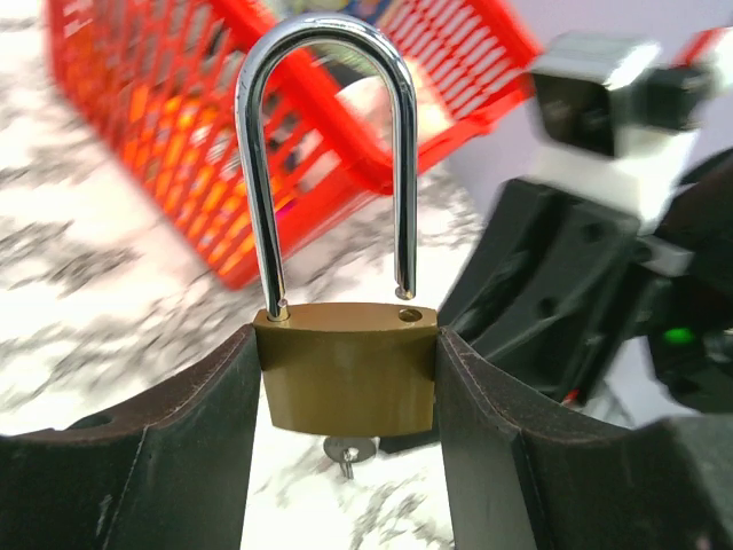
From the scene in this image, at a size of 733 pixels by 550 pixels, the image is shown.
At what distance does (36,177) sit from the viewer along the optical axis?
0.358 metres

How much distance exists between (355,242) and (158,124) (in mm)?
272

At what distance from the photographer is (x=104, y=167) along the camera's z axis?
398 mm

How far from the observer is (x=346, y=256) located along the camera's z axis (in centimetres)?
53.2

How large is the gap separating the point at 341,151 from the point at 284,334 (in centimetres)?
13.1

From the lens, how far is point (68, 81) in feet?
1.235

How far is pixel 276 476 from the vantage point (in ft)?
1.202

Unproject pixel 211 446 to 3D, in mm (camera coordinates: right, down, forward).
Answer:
(-33, 35, 93)

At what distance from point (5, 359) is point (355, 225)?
0.373 m

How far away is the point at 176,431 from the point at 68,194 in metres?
0.375

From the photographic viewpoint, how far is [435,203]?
70.5cm

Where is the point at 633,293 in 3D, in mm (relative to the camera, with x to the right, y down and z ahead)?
(103, 5, 174)

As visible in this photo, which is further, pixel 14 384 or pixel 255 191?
pixel 14 384

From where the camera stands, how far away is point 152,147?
0.350 m

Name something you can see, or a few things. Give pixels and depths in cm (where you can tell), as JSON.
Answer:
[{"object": "brass padlock", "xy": [344, 372], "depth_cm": 13.5}, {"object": "key", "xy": [344, 450]}]

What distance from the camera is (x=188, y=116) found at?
32.0 centimetres

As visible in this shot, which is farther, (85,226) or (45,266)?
(85,226)

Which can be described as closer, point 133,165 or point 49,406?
point 49,406
